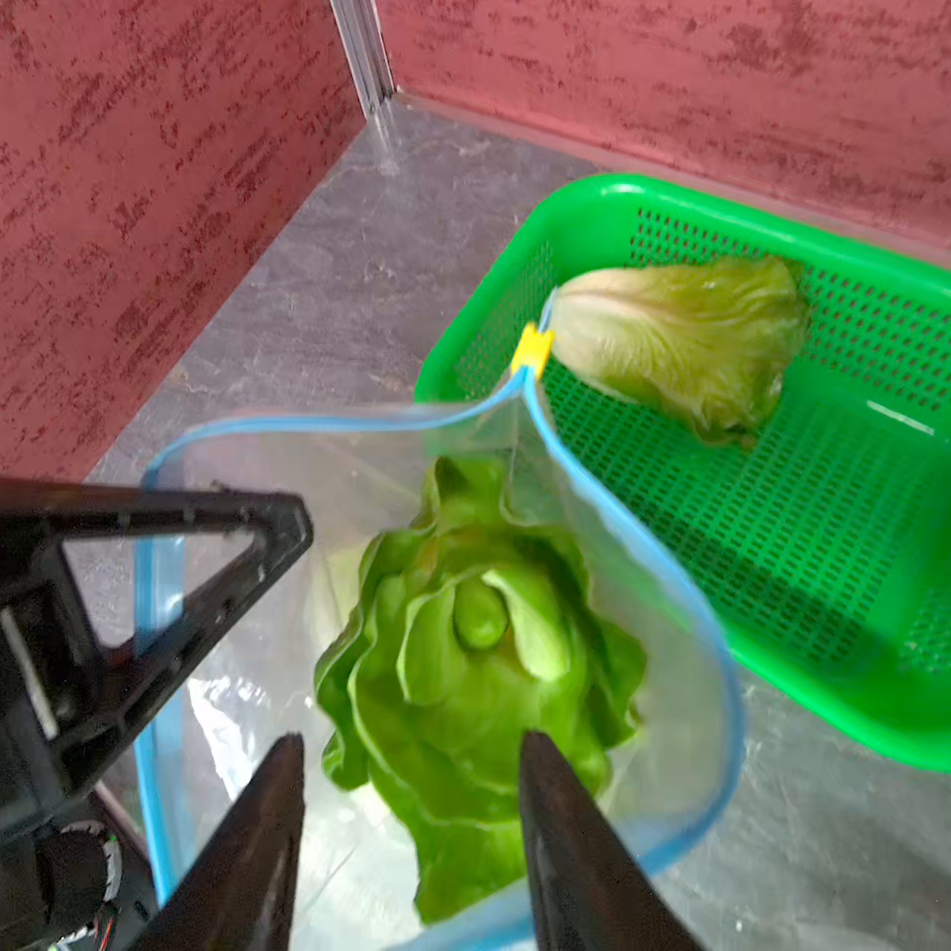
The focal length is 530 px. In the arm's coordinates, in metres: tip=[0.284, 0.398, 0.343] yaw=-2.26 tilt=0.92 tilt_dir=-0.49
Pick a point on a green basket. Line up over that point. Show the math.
Green basket: pixel (905, 552)
Spot straight below the gripper: (471, 753)
Offset right in the image ≈ 0.271 m
Offset up in the image ≈ 0.113 m
Image right, in the arm's axes = (cos(yaw), sin(yaw)) = (cos(-2.26), sin(-2.26)) = (-0.636, -0.772)
Image up, in the arm's axes = (-sin(yaw), cos(yaw)) = (0.772, -0.636)
Move = offset right × image right + offset up × image up = 0.271 × (-0.636, -0.772) + 0.113 × (0.772, -0.636) = (-0.085, -0.281) m
Target = tip + move = (0.284, 0.398) + (-0.085, -0.281) = (0.199, 0.117) m
Distance to move = √((-0.085)² + (-0.281)²) = 0.294 m
Lined up already (within 0.02 m)? 0.294 ≥ 0.02, so no
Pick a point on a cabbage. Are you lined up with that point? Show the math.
Cabbage: pixel (683, 338)
Spot straight below the gripper: (471, 753)
Offset right in the image ≈ 0.135 m
Offset up in the image ≈ 0.233 m
Image right, in the arm's axes = (cos(yaw), sin(yaw)) = (cos(-2.26), sin(-2.26)) = (-0.636, -0.772)
Image up, in the arm's axes = (-sin(yaw), cos(yaw)) = (0.772, -0.636)
Move = offset right × image right + offset up × image up = 0.135 × (-0.636, -0.772) + 0.233 × (0.772, -0.636) = (0.094, -0.252) m
Target = tip + move = (0.284, 0.398) + (0.094, -0.252) = (0.378, 0.146) m
Distance to move = √(0.094² + (-0.252)²) = 0.269 m
Lined up (within 0.02 m)? 0.269 ≥ 0.02, so no
